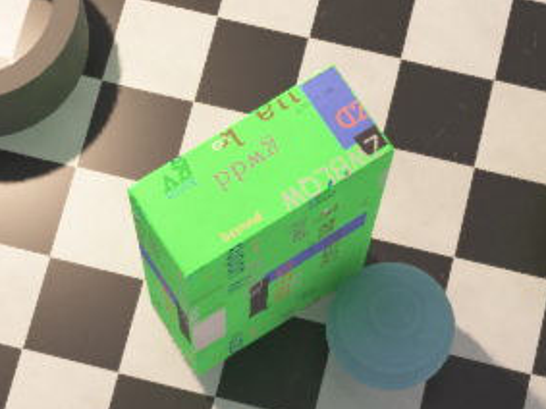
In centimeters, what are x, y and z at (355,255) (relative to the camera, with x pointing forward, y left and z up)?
(69.0, -3.6, -2.2)

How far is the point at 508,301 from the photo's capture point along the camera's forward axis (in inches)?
28.67

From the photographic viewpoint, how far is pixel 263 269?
0.612 meters

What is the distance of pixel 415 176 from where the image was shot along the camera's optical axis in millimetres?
747

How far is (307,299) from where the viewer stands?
2.333 ft

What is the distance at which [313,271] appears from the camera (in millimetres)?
667

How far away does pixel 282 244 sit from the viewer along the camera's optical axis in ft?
1.957

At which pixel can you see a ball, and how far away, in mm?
[390, 327], 666 mm

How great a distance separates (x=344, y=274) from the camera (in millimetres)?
711

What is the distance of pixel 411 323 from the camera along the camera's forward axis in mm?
667
